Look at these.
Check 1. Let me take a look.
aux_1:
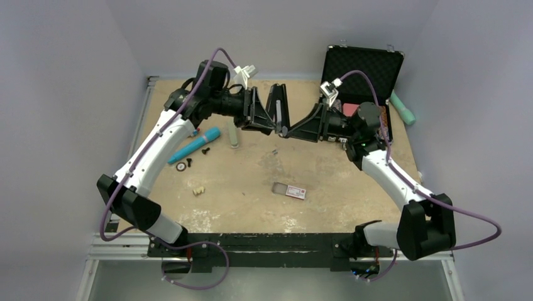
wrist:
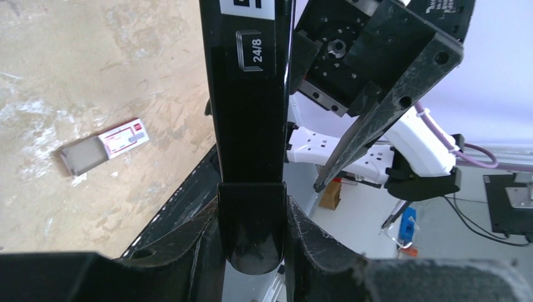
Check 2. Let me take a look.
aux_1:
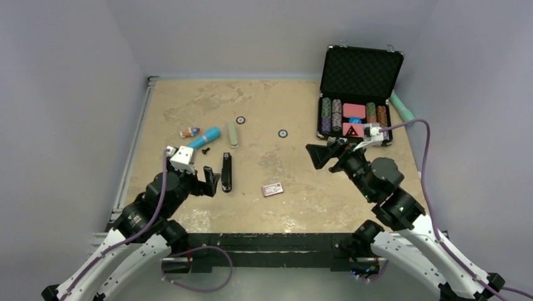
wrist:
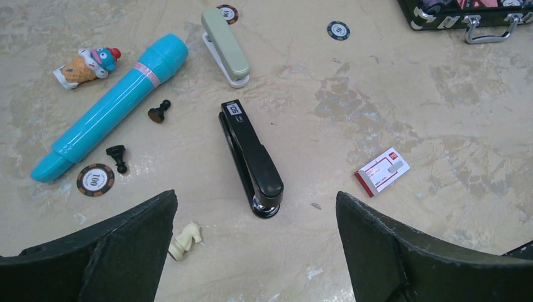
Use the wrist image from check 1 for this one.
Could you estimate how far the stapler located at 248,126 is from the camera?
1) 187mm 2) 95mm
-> 2)
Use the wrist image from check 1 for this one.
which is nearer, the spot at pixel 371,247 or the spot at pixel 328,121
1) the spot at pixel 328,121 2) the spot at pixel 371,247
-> 1)
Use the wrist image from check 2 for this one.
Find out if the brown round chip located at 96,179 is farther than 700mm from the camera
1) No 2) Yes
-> 1)
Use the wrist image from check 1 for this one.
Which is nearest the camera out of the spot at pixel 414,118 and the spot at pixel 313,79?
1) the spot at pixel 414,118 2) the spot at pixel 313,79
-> 2)
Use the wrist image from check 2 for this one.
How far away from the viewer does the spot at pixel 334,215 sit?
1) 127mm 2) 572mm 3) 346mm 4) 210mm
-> 3)
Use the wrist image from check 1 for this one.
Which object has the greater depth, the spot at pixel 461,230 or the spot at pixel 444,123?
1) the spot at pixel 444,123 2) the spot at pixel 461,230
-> 2)
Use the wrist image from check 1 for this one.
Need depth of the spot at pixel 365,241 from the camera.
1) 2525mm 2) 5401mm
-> 1)
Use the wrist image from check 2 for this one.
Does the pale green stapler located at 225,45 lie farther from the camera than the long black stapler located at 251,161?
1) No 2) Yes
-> 2)
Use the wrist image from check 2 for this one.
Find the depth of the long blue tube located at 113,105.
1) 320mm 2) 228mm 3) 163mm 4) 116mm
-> 1)
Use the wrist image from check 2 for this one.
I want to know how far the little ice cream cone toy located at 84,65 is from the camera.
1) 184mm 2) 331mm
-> 2)
